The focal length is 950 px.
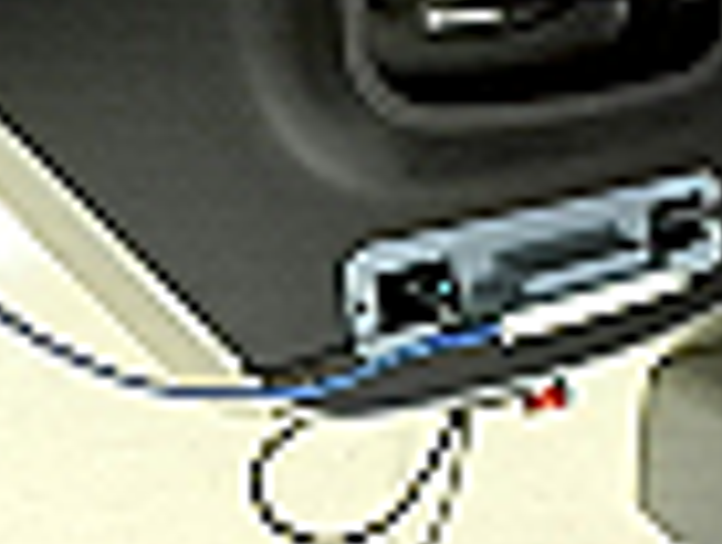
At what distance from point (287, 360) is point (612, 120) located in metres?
0.20

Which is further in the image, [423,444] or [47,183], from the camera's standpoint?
[423,444]

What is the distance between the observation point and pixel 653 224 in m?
0.48

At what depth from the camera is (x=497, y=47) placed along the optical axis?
0.47m

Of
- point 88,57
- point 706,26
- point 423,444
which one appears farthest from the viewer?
point 423,444

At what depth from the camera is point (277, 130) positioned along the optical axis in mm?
387

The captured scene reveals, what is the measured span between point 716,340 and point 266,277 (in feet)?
2.40

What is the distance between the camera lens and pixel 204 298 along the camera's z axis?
391 mm

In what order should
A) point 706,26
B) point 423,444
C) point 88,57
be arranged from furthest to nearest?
point 423,444 → point 706,26 → point 88,57

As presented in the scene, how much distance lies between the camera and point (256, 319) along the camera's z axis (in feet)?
1.31

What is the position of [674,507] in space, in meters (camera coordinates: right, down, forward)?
(0.325, 0.246, 0.954)

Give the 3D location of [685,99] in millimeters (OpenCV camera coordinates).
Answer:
(170, -91, 480)

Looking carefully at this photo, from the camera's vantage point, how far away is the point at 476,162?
0.42 metres

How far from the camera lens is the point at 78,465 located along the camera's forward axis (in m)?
0.76

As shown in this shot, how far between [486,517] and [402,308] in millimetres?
564

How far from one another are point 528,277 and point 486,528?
22.54 inches

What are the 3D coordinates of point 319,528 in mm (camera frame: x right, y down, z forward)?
(-34, 226, 858)

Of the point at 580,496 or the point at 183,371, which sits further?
the point at 580,496

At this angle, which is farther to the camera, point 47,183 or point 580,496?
point 580,496

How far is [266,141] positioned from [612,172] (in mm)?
182

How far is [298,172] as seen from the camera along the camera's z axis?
394mm

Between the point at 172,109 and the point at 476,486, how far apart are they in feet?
2.10

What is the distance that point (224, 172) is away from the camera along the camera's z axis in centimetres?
38.4
